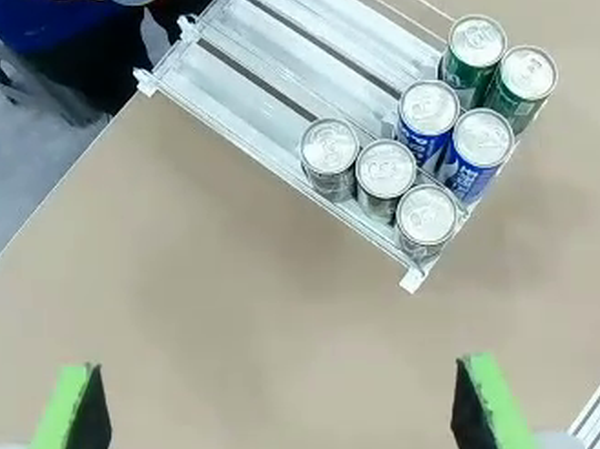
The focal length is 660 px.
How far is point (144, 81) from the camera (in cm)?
72.3
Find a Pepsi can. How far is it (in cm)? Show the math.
Location: (480, 145)
Edge pixels: (452, 137), (497, 171)
Size in the image = sqrt((497 - 452)^2 + (171 - 137)^2) = 56 px
Physical size: about 4.8 cm
Distance = focal length * physical size / size in the image = 660 * 4.8 / 56 = 56.6 cm
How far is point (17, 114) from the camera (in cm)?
175.1
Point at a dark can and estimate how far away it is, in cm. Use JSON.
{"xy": [527, 75], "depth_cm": 54.3}
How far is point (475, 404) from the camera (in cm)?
12.5
